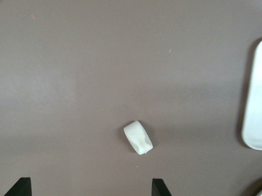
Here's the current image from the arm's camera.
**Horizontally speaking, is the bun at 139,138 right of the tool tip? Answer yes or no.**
Yes.

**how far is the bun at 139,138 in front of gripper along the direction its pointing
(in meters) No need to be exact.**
0.23 meters.

